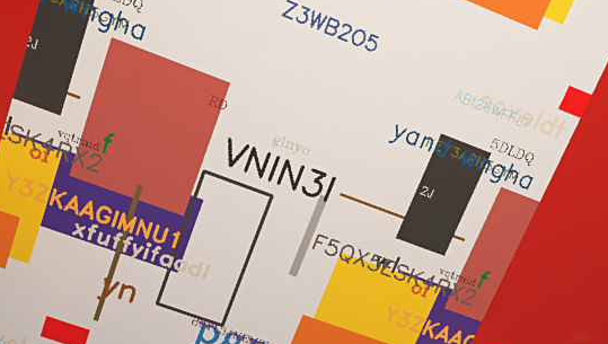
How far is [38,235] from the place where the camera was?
0.753 ft

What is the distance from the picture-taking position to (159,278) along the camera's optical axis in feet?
0.771

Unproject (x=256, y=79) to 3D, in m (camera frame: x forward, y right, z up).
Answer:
(0.222, -0.018, 0.035)

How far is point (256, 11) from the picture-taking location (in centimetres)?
21.8

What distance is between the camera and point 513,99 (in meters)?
0.229

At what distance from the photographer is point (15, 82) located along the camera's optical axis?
0.218 meters

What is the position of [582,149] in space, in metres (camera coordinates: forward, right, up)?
(0.234, 0.112, 0.009)

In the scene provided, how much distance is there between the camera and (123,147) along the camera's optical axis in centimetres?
22.5

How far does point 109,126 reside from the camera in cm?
22.3

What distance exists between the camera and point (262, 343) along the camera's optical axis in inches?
9.56

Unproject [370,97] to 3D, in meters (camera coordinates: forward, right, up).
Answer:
(0.226, 0.026, 0.029)

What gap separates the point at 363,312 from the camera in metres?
0.242
